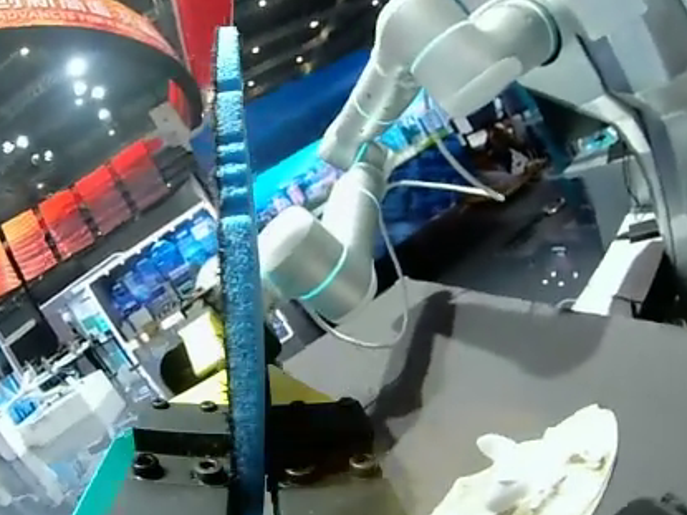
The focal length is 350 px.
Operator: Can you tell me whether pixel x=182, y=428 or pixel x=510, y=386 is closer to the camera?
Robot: Pixel x=182, y=428
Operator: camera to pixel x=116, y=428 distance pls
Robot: 3.24 metres
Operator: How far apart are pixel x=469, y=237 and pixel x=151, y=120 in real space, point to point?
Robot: 6.13 metres
